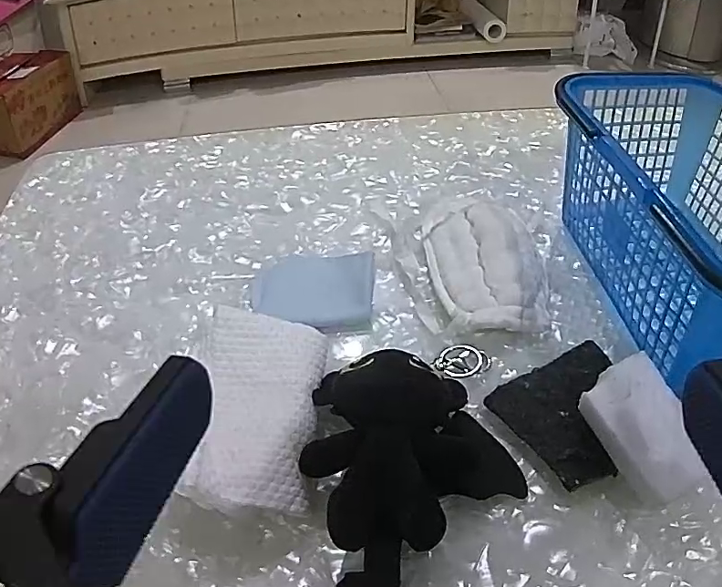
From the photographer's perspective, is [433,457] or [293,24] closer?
[433,457]

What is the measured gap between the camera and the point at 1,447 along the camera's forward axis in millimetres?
329

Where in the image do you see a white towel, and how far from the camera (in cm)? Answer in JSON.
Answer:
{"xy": [251, 406], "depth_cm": 32.3}

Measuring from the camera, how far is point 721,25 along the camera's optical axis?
5.334 feet

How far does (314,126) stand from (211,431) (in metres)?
0.405

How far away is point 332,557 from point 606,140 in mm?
309

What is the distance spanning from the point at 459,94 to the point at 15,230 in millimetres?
1362

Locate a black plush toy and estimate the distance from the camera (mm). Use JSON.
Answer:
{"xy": [394, 449], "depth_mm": 291}

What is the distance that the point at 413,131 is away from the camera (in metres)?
0.597

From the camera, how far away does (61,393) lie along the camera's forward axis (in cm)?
36.6

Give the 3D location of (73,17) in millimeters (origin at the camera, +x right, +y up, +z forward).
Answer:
(-925, 787, 1405)

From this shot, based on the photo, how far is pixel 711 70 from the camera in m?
1.702

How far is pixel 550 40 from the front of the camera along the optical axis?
169.8 cm

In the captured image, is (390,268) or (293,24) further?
(293,24)

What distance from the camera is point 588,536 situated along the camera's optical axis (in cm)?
28.2

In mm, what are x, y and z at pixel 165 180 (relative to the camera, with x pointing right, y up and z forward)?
(-205, 110, 546)

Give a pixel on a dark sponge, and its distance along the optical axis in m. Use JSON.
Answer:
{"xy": [549, 417], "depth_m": 0.327}

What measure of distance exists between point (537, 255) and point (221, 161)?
1.104 feet

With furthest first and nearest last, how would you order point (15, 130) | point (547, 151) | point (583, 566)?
point (15, 130), point (547, 151), point (583, 566)

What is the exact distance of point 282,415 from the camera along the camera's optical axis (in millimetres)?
319
